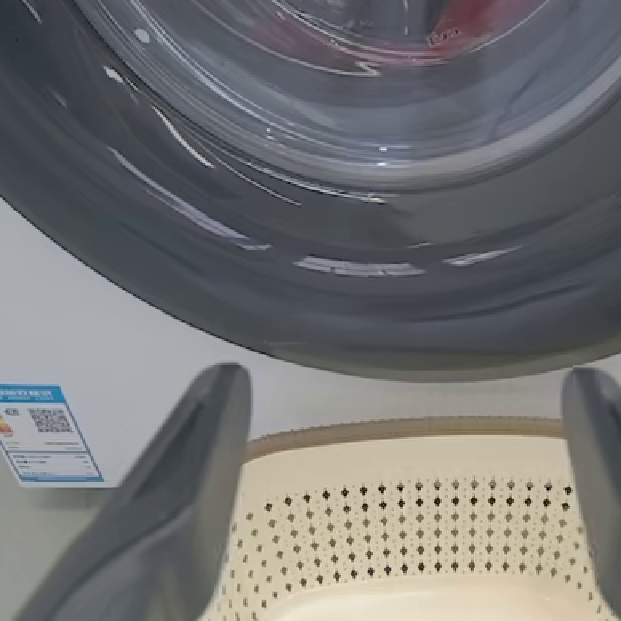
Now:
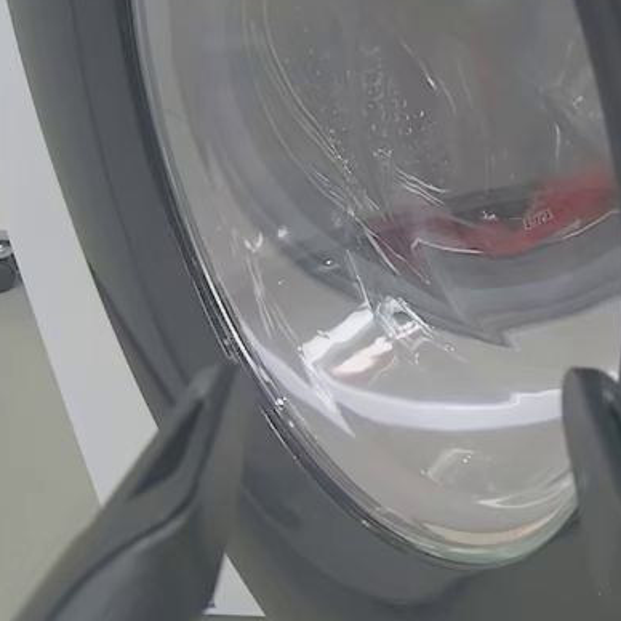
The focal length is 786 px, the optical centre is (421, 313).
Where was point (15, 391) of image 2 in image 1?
out of view
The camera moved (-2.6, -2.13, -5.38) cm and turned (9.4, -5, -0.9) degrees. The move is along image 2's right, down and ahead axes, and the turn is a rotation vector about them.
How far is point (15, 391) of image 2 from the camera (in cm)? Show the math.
In image 1: out of view, so can't triangulate
Depth: about 99.2 cm
